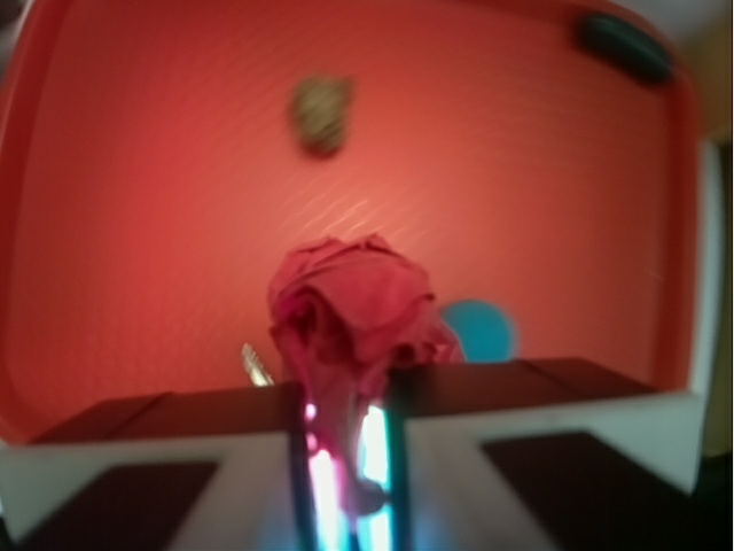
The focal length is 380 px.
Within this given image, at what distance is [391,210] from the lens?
0.700 feet

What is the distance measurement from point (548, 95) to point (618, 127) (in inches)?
2.05

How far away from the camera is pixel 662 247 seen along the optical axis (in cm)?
22.8

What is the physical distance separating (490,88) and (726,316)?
0.211 metres

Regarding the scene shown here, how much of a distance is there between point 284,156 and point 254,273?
6.7 cm

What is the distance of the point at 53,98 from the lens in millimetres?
197

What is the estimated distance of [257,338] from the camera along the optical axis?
205mm

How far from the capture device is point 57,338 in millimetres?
195

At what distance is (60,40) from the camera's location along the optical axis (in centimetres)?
19.8

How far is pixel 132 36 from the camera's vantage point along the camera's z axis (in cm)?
20.2

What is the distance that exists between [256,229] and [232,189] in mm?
25

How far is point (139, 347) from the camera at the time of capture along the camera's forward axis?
0.199 metres

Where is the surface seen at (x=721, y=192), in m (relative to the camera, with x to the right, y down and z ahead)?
(0.255, -0.061, 0.230)

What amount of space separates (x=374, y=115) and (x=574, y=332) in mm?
173

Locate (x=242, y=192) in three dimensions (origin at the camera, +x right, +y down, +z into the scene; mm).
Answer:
(-58, -49, 206)

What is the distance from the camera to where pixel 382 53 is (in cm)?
21.5

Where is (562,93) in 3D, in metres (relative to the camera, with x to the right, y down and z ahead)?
(0.133, -0.117, 0.225)

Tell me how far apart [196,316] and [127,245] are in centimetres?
5.4
